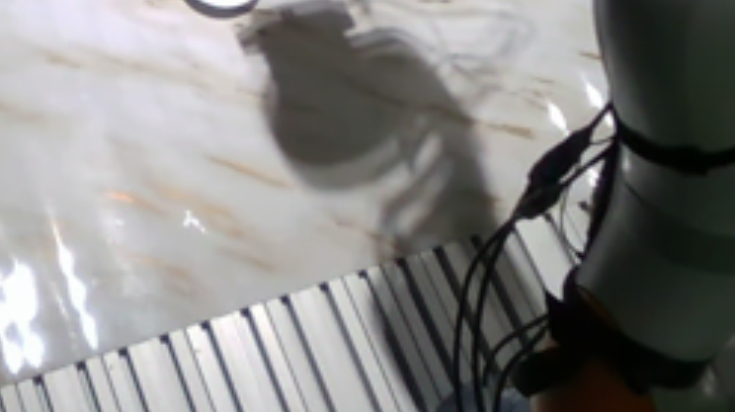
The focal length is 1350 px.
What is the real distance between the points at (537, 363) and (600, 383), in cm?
5.8
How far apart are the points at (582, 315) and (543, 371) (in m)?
0.06
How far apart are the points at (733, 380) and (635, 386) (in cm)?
8.7
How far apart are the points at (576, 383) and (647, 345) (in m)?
0.06
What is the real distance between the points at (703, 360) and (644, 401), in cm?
5.0
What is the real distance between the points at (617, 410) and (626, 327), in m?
0.06
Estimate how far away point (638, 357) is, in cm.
92.6
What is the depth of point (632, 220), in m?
0.92
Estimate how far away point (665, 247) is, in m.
0.90
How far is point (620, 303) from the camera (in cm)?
93.1
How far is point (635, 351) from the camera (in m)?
0.93
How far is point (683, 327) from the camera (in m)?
0.91
